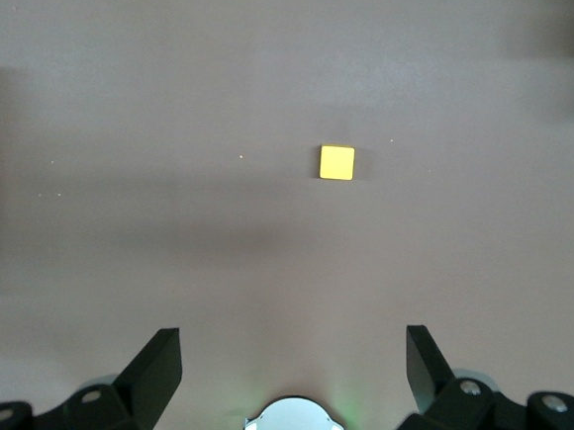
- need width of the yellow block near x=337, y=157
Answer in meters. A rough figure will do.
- 0.05 meters.
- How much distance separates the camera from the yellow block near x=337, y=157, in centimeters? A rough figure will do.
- 59 centimeters.
